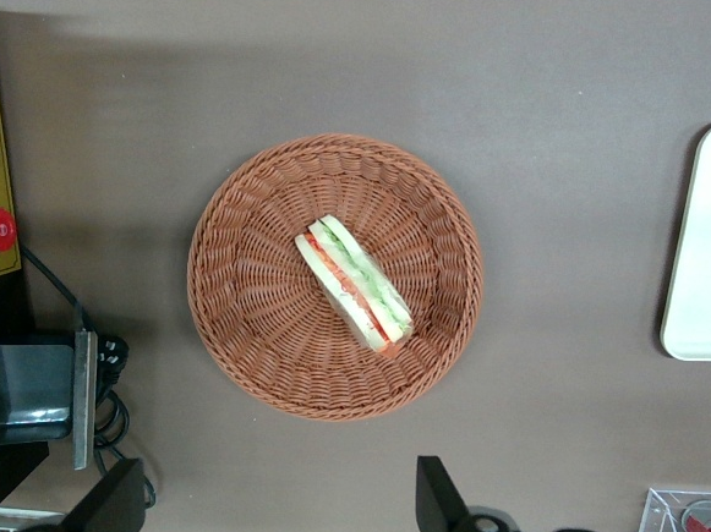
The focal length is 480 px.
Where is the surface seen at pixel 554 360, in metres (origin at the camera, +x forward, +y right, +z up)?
(0.551, 0.231, -0.110)

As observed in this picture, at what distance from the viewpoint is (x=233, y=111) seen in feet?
1.596

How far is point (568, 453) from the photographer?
0.576 meters

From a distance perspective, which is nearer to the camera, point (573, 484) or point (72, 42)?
point (72, 42)

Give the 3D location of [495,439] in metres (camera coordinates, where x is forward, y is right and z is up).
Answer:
(0.569, 0.169, -0.211)

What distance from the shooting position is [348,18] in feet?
1.550

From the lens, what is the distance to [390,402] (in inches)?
19.66

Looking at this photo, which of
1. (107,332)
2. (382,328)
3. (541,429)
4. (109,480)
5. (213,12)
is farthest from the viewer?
(541,429)

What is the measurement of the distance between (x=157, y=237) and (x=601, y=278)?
1.612ft

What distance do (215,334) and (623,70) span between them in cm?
49.4

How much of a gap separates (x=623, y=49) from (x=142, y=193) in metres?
0.514

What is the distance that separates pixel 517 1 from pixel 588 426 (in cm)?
47.9

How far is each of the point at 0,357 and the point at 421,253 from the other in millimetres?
431

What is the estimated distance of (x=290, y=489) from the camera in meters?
0.576

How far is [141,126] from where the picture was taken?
48.7 cm

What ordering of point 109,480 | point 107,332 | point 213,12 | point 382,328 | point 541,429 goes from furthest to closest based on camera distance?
point 541,429 → point 107,332 → point 213,12 → point 382,328 → point 109,480

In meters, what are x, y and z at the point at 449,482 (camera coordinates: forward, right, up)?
(0.128, 0.026, -0.060)

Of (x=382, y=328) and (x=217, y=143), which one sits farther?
(x=217, y=143)

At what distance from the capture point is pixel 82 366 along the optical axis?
1.500ft

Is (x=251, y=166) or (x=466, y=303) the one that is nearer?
(x=251, y=166)

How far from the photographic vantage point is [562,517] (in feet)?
1.949

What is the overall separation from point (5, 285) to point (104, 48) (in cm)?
26.2

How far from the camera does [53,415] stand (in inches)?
18.92
